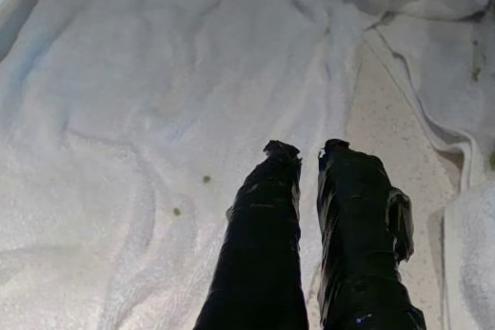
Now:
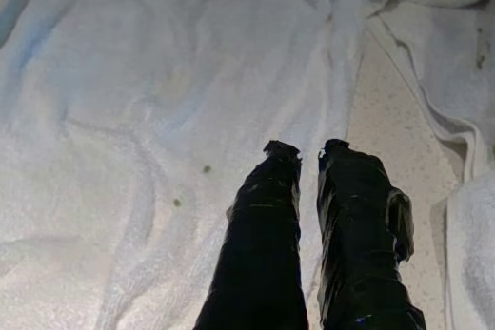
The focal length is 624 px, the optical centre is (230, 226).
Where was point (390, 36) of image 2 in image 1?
[387, 48]
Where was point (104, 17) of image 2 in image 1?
[104, 30]
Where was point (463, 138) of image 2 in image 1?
[459, 148]
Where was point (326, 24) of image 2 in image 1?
[324, 36]
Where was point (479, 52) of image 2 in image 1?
[474, 64]
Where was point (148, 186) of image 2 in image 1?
[148, 196]
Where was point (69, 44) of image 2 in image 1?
[70, 56]
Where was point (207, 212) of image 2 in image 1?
[206, 221]
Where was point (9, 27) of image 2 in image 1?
[11, 39]
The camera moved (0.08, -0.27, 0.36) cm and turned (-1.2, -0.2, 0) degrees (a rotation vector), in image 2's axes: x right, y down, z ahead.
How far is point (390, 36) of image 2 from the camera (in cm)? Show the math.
Match in image 1: (387, 48)
Lens distortion: small
Without the rotation = (387, 48) rotated by (1.2, 0.2, 0) degrees = (390, 34)
Parallax in y = 34 - 36 = -2 px, too small to triangulate
Depth ~ 54.5 cm
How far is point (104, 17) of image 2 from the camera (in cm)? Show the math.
Match in image 1: (104, 30)
Lens distortion: small
Without the rotation = (104, 30) rotated by (1.2, 0.2, 0) degrees = (105, 16)
Parallax in x = 105 - 104 = 1 px, too small to triangulate
Depth ~ 54.0 cm
